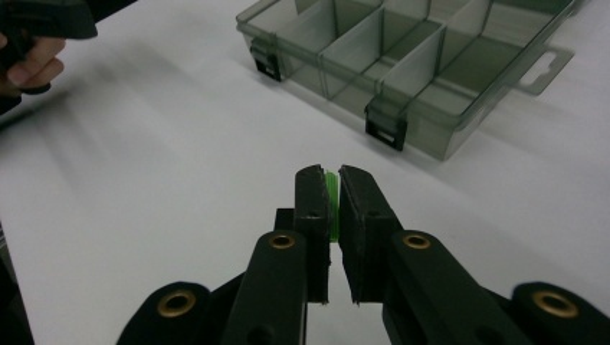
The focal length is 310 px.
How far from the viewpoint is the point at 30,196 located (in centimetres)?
24.2

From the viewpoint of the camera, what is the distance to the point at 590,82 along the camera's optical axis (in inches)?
7.80

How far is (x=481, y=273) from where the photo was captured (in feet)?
0.482

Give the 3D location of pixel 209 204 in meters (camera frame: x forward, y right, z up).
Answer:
(0.203, -0.062, -0.021)

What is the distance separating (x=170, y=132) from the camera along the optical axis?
25.2cm

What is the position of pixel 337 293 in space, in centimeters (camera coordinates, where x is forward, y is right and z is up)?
(15.5, 1.6, -6.0)

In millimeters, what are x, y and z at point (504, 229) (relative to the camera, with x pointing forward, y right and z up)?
(156, 100, -29)

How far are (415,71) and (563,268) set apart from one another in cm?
13.1

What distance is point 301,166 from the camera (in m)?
0.206

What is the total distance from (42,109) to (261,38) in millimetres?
244

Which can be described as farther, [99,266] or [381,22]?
[381,22]

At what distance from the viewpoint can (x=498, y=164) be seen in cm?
17.8

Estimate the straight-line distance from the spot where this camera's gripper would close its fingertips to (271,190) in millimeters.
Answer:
93

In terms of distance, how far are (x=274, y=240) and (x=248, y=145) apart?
0.535ft

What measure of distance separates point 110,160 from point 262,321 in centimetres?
25.0

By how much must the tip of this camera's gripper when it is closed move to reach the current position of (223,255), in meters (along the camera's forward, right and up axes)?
(0.068, -0.055, -0.041)

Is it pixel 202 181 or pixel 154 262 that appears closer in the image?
pixel 154 262

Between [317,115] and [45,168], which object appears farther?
[45,168]

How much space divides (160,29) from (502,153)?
369mm

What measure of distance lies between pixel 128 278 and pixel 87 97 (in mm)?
217

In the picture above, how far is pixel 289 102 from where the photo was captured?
24.4cm

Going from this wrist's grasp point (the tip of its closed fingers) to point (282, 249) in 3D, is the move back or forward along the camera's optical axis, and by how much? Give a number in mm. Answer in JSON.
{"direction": "back", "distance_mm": 46}

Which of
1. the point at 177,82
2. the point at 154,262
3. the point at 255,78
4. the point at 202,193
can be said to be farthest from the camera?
the point at 177,82

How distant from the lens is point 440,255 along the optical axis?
6.4cm

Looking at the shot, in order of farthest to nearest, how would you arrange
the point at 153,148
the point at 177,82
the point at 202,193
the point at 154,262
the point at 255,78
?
the point at 177,82, the point at 255,78, the point at 153,148, the point at 202,193, the point at 154,262

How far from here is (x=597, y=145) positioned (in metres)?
0.172

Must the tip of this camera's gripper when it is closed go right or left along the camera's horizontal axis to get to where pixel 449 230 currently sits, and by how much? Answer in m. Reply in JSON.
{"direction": "right", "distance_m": 0.066}
